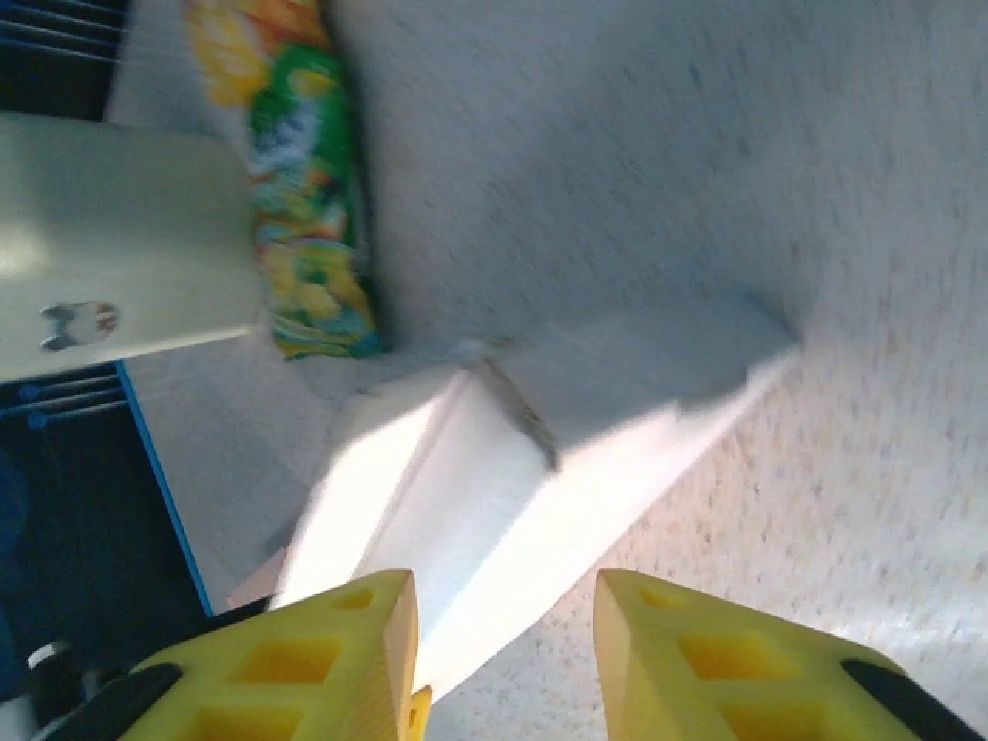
### What is the current distance between the fingertips and the green packet?
27.3 centimetres.

